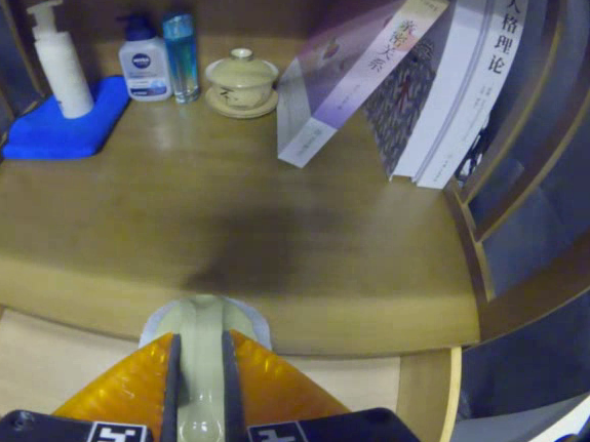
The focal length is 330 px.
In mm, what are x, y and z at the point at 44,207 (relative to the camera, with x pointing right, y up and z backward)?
(-237, 12, -251)

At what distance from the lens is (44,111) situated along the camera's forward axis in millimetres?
305

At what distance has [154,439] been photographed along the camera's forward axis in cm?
6.0

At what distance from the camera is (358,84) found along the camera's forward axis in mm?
234

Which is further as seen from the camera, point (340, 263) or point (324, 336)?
point (340, 263)

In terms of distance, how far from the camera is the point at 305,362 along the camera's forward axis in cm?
30.5

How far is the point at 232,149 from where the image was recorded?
0.33 metres

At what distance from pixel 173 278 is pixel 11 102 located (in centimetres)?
34.2

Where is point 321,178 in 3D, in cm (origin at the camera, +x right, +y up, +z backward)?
(2.7, 4.6, -31.9)

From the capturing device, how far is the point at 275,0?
0.934 feet

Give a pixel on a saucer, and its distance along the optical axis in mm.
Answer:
(243, 112), 356 mm

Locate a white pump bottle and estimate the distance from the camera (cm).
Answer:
[62, 64], 25.8 cm

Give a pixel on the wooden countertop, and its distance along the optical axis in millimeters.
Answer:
[115,231], 250 millimeters

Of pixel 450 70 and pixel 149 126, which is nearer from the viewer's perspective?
pixel 450 70

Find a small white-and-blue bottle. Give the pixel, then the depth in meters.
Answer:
[146,64], 0.318 meters

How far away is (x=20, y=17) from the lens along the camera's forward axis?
0.739ft

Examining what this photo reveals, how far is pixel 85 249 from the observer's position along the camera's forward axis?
23.4 centimetres

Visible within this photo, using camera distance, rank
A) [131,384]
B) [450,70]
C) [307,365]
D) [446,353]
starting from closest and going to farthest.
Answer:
[131,384], [450,70], [446,353], [307,365]

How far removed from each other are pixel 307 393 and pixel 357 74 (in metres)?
0.23

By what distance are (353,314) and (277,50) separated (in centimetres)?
33.5

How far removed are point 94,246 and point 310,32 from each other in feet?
1.14
